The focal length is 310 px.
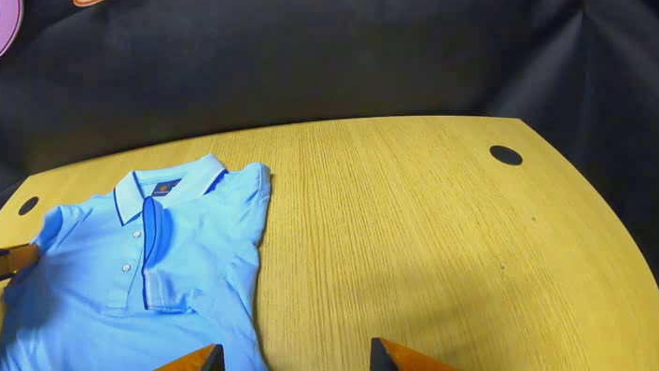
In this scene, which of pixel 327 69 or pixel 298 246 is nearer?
pixel 298 246

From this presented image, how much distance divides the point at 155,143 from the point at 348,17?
1.338 ft

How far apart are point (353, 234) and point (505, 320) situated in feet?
0.584

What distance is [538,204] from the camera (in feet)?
1.044

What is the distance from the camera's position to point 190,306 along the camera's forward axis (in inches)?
8.57

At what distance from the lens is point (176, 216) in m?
0.316

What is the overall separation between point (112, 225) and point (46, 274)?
127 millimetres

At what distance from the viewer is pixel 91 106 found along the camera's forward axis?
0.384m

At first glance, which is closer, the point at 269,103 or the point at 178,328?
the point at 178,328

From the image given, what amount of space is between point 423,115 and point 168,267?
485 mm

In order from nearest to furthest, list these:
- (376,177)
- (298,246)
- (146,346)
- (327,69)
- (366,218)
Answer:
(146,346), (298,246), (366,218), (376,177), (327,69)

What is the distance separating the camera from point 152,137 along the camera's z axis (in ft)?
1.527

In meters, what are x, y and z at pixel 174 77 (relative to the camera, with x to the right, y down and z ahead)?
(-0.233, -0.202, 0.395)

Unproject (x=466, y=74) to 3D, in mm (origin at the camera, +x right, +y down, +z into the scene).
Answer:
(249, -231, 463)

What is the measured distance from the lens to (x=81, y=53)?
310 millimetres

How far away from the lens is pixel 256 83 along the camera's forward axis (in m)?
0.432

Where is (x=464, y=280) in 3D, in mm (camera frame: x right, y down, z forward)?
(127, 94, 242)

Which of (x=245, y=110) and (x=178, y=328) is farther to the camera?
(x=245, y=110)

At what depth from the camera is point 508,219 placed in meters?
0.301

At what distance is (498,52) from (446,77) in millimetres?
132

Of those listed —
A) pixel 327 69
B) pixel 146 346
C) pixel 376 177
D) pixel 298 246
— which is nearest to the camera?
pixel 146 346

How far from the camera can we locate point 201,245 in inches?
10.99

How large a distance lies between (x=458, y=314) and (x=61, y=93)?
67.8cm
